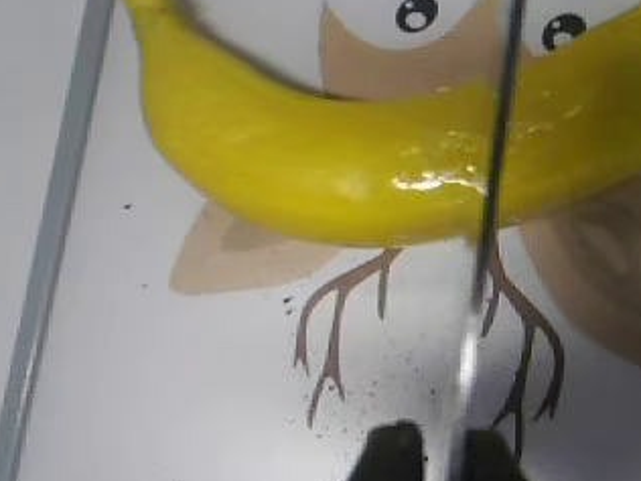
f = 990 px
camera range to the point at (317,61) = 26.6cm
the point at (556,376) to the point at (317,61) dist = 10.4cm
depth at the point at (542,325) = 24.8cm
distance between the point at (169,439) and the point at (248,396) = 2.4cm
measured distance the point at (461,141) to the point at (619,321) = 6.5cm
